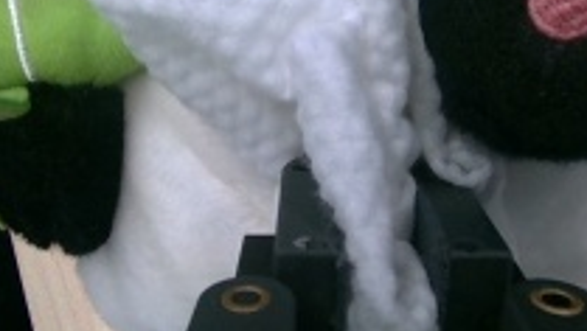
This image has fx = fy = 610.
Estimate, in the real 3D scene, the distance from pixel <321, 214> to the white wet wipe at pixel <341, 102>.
about 1.6 centimeters
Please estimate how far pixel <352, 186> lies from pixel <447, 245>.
about 1.5 centimeters
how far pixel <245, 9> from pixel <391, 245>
about 3.8 centimeters
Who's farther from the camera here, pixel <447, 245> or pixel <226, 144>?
pixel <226, 144>
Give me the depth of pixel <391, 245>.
about 8.3 centimeters
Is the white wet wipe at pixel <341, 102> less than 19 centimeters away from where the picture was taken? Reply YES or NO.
YES
